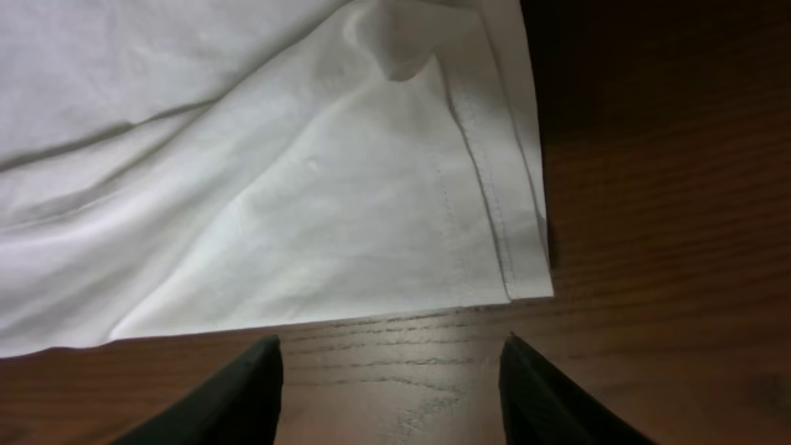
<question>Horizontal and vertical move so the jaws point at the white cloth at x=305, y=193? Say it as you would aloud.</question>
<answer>thirty-eight millimetres to the left, nine millimetres up</answer>
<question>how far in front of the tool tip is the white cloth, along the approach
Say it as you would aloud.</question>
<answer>ninety-two millimetres</answer>
